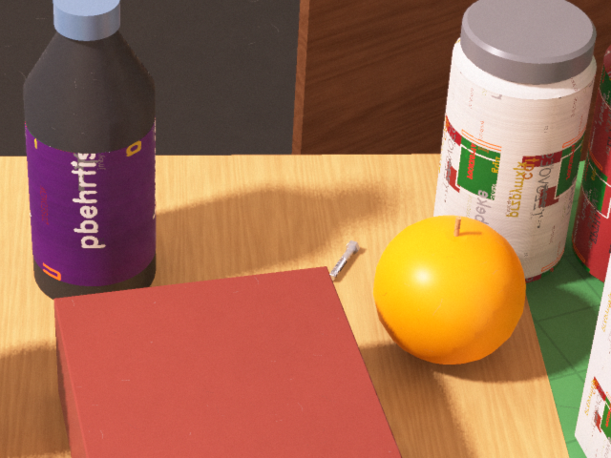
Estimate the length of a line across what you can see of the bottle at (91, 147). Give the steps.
Actual size ≈ 6.0 cm
Edges: (27, 151), (155, 144)
Size in the image = √((155 - 27)² + (151 - 144)²) = 128 px
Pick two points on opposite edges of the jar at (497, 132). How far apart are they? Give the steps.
Actual size ≈ 6.8 cm
Edges: (444, 123), (582, 148)
Size in the image = √((582 - 444)² + (148 - 123)²) = 140 px
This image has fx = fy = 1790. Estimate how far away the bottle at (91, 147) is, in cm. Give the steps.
Distance = focal length · actual size / size in the image = 1790 · 6.0 / 128 = 83.9 cm
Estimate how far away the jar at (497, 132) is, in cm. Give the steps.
Distance = focal length · actual size / size in the image = 1790 · 6.8 / 140 = 86.9 cm
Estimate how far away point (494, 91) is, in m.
0.835
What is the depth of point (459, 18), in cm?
174.2
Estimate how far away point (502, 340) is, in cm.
84.0
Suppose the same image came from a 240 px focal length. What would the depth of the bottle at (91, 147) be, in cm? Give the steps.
Distance = focal length · actual size / size in the image = 240 · 6.0 / 128 = 11.2 cm
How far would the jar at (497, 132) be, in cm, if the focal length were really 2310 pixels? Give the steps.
Distance = focal length · actual size / size in the image = 2310 · 6.8 / 140 = 112.2 cm
